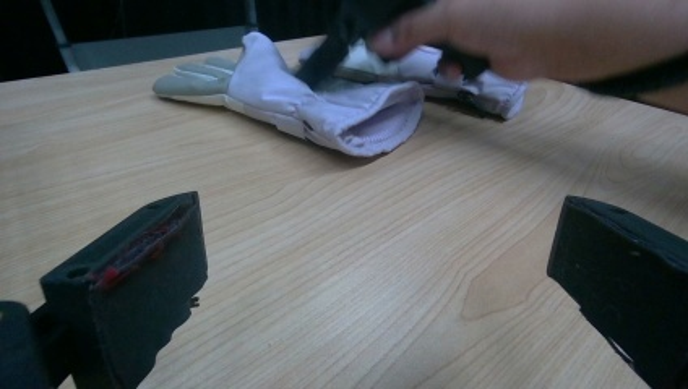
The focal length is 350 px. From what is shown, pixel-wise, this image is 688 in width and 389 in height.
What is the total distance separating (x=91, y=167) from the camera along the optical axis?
238 millimetres

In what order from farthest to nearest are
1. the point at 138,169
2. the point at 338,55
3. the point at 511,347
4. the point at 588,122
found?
the point at 588,122
the point at 338,55
the point at 138,169
the point at 511,347

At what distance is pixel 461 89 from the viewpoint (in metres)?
0.328

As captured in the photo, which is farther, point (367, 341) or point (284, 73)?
point (284, 73)

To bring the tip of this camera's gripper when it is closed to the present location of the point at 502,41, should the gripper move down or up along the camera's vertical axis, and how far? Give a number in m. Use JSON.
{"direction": "up", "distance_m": 0.103}

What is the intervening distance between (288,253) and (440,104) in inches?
9.69

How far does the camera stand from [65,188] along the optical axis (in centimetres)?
21.7

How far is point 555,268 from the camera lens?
89mm

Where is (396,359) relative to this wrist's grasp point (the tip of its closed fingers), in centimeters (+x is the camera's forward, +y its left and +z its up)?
(2.1, -1.1, -5.6)

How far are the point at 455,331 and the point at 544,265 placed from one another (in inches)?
2.64

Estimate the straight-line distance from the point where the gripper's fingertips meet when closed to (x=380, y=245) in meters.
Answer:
0.075

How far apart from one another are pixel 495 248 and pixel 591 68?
0.406 feet

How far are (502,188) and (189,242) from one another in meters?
0.209

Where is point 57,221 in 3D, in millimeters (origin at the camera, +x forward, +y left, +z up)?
(193, 158, -15)

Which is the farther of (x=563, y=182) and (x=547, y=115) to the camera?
(x=547, y=115)

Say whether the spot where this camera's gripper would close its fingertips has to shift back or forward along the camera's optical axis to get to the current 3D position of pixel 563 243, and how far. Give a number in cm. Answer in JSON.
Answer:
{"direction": "back", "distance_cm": 2.8}

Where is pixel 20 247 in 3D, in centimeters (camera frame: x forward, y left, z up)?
(17.6, 16.3, -2.6)

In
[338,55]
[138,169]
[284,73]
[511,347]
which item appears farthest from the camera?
[284,73]

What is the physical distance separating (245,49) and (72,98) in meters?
0.179

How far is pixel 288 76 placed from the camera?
11.33 inches

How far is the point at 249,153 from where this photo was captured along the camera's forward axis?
261mm

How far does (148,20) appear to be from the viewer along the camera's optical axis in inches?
57.15

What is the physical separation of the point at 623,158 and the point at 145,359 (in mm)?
334

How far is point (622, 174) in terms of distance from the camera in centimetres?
25.2

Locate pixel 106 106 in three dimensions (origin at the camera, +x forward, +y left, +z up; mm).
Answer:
(324, 221, 83)

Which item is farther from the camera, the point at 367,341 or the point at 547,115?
the point at 547,115

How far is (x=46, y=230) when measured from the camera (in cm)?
18.6
